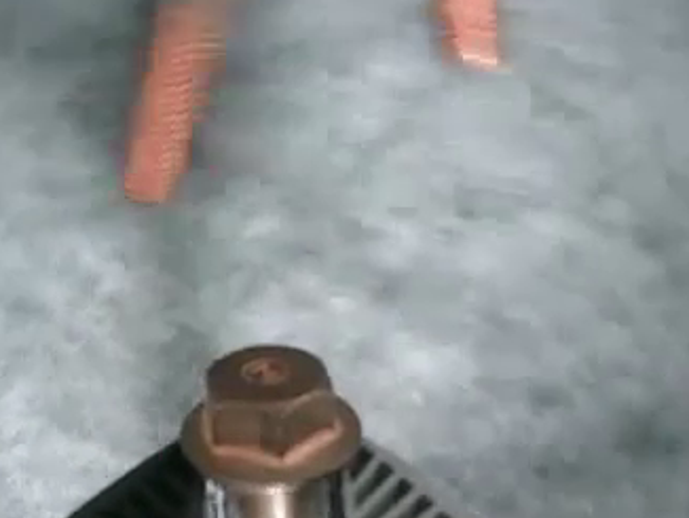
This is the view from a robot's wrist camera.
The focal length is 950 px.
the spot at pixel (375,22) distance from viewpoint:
6 in
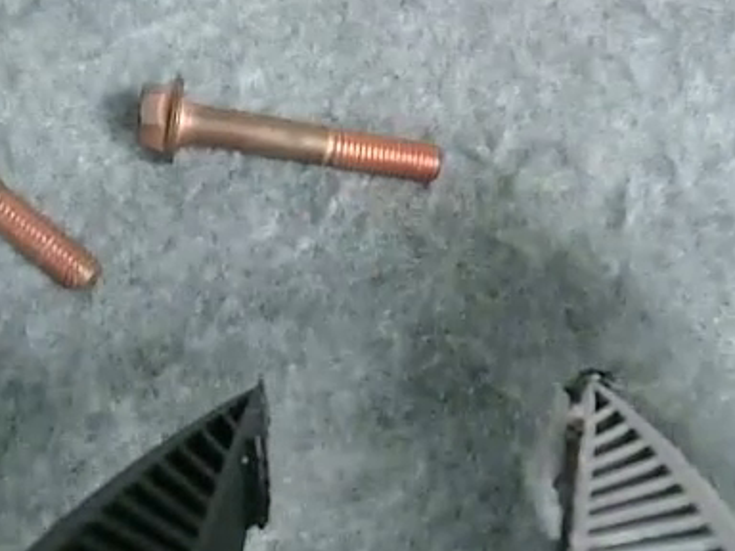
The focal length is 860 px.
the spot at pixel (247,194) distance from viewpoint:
8 in
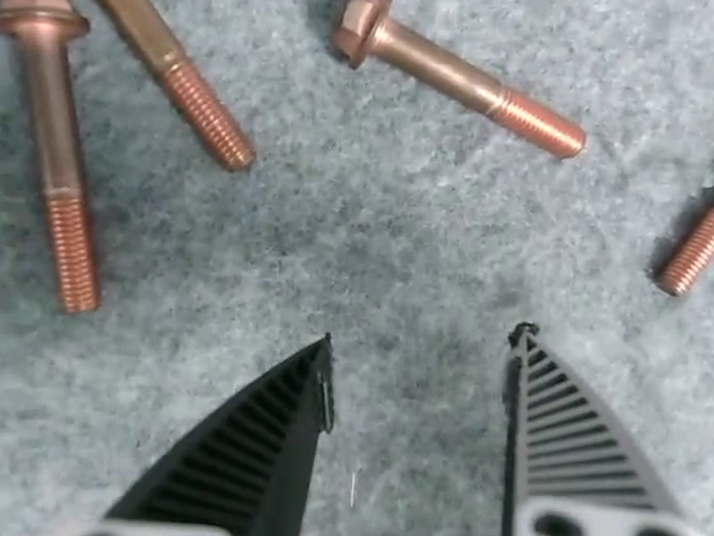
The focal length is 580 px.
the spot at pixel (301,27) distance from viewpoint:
6 in
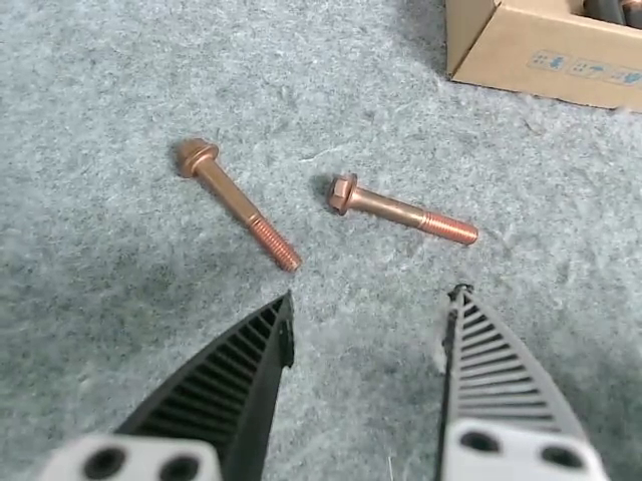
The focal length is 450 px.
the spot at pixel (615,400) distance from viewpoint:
8 in
